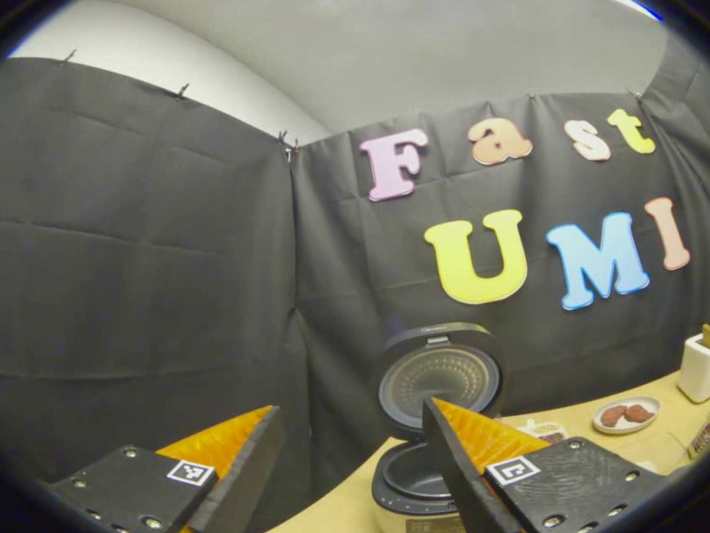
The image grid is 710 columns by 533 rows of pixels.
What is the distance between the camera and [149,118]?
2.324 feet

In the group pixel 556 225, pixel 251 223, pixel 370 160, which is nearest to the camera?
pixel 556 225

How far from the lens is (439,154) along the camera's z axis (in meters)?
1.09

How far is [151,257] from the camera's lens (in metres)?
0.68

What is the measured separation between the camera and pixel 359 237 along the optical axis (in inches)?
44.62

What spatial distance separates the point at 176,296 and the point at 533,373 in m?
1.16

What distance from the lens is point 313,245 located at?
3.952ft

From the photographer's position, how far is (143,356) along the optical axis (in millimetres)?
576

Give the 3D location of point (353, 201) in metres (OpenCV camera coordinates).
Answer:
(-0.006, -0.310, 1.189)

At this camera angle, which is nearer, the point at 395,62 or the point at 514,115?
the point at 514,115

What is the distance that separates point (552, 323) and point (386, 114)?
3122mm

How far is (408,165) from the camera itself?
1.13 m

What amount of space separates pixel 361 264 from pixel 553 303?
2.384 ft

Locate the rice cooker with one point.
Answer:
(412,484)

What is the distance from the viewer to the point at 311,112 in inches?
114.72

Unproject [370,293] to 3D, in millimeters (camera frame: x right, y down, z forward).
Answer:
(58, 112, 1058)

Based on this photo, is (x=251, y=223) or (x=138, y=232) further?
(x=251, y=223)

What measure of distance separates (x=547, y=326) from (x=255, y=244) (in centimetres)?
111.3
